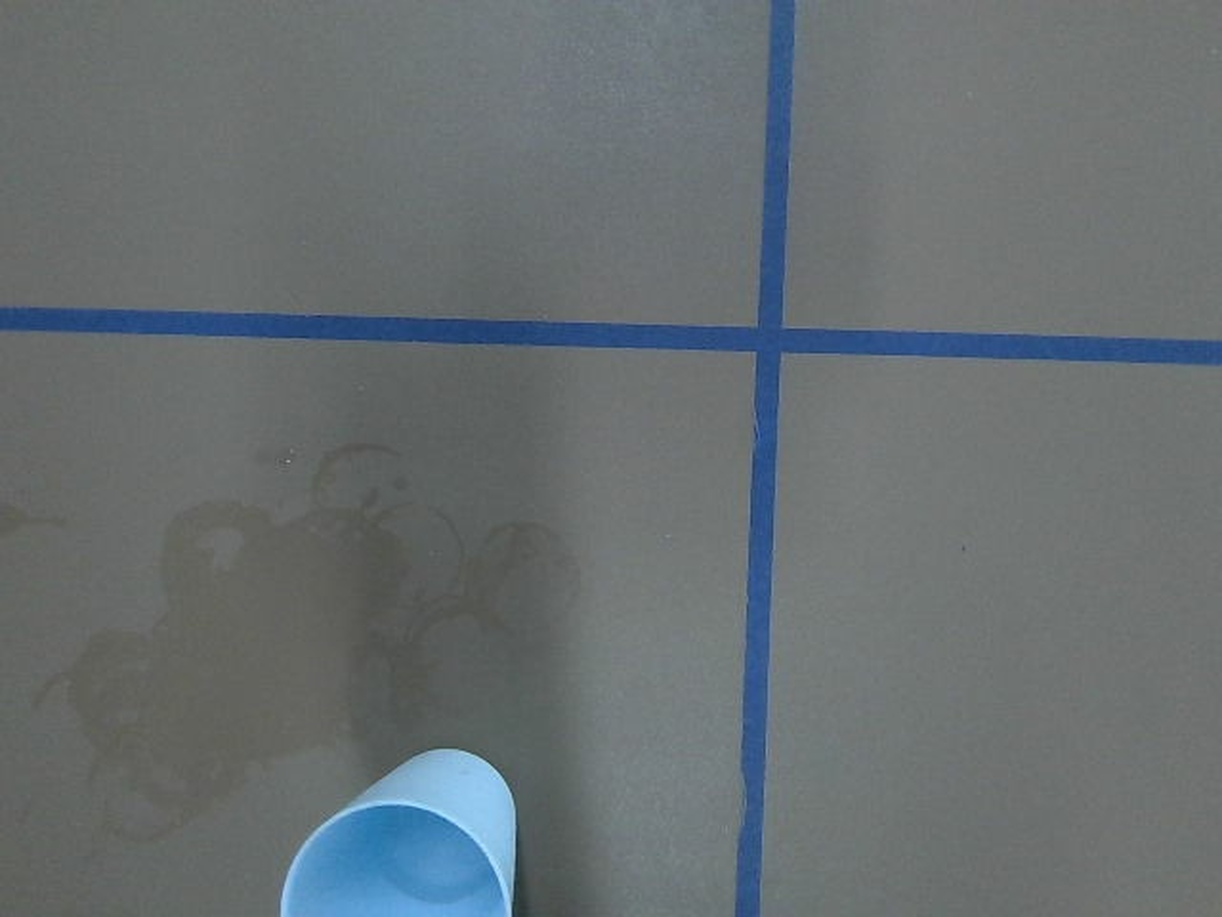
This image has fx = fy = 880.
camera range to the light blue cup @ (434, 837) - 361 mm
